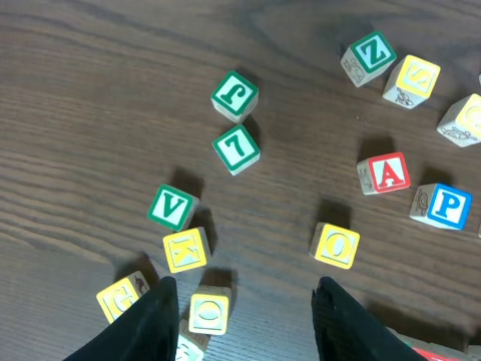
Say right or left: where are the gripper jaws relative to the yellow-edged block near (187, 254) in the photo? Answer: Right
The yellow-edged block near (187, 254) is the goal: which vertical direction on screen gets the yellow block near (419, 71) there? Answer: Down
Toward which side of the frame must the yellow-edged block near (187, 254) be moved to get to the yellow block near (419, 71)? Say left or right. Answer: Right
